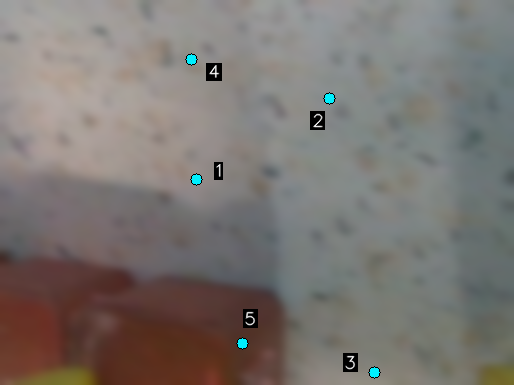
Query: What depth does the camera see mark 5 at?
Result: ~93 mm
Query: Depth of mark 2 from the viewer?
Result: ~100 mm
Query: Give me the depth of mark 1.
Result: ~111 mm
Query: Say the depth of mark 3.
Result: ~103 mm
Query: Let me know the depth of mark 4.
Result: ~109 mm
